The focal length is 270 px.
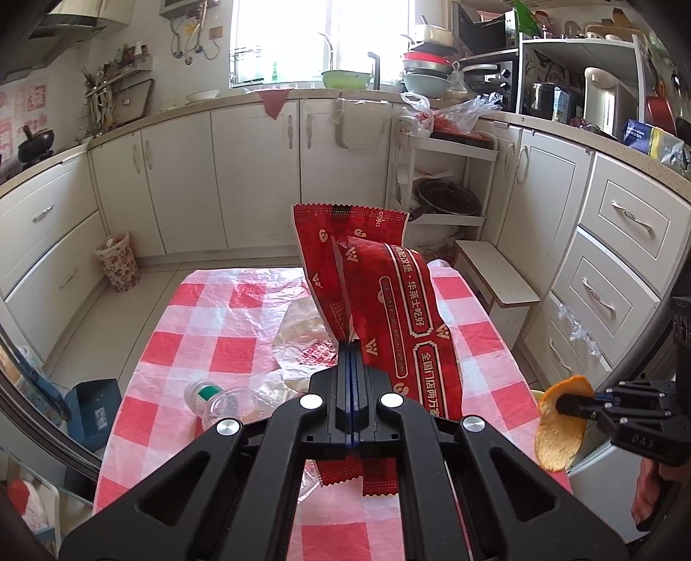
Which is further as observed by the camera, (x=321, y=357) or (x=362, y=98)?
(x=362, y=98)

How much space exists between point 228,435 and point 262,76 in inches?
69.61

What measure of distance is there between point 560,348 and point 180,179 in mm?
1570

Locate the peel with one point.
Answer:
(559, 425)

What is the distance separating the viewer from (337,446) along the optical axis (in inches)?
2.62

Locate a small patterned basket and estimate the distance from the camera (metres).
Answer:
[117, 267], 0.955 metres

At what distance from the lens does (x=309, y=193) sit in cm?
108.9

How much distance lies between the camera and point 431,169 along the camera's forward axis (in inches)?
40.71

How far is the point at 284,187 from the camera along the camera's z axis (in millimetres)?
1060

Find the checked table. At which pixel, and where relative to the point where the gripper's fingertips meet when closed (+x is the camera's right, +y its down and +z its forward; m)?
(207,349), offset (-0.173, 0.054, 0.171)

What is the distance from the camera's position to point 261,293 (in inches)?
15.68

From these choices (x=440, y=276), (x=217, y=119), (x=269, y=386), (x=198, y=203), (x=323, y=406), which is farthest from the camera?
(x=198, y=203)

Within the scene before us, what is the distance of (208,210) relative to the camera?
107.9cm

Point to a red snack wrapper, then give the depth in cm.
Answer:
[388,310], 12.2 cm

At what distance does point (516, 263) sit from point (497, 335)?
2.080 feet

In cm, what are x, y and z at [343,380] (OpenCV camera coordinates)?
(0.0, 3.7, 9.3)

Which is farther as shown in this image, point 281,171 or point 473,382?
point 281,171

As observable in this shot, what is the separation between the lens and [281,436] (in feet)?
0.20

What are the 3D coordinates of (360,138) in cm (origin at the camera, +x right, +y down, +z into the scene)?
(6.3, -51.5, 86.9)

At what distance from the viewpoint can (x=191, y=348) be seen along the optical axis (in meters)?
0.30

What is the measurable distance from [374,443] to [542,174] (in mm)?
910
